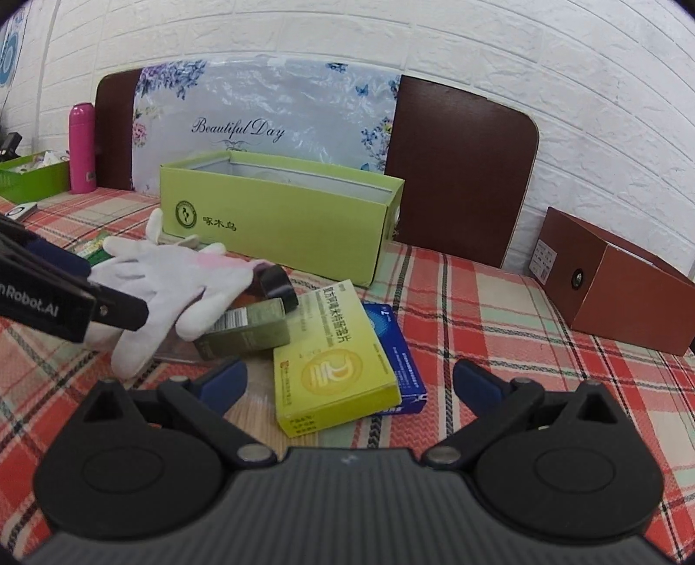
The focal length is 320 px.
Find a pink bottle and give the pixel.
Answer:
[83,148]

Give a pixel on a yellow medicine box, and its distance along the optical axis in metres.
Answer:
[335,370], 0.177 metres

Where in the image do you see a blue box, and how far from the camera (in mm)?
[400,348], 232 mm

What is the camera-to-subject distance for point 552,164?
40.5 centimetres

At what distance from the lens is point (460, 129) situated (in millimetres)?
398

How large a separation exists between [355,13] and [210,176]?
336mm

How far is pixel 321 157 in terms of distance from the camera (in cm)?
44.9

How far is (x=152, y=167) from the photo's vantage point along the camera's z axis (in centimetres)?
50.3

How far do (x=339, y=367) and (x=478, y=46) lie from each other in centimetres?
47.4

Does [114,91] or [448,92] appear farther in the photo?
[114,91]

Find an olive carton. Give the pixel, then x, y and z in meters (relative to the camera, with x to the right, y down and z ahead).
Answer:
[248,330], at (-0.061, 0.031, 0.191)

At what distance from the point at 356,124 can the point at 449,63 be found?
0.562ft

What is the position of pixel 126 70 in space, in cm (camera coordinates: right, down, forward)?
(-45.3, -43.0, 43.4)

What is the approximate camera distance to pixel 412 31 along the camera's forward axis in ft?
1.19

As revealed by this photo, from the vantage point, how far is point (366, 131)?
1.388ft

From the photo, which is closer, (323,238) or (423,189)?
(323,238)

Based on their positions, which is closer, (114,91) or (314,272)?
(314,272)

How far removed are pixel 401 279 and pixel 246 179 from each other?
19.9 cm

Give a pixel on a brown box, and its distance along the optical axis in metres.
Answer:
(617, 291), 0.280 metres

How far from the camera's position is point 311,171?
17.45 inches

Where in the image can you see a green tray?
(31, 178)

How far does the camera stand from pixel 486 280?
0.39 m

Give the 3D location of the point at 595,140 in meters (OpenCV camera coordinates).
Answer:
(0.396, -0.226, 0.367)
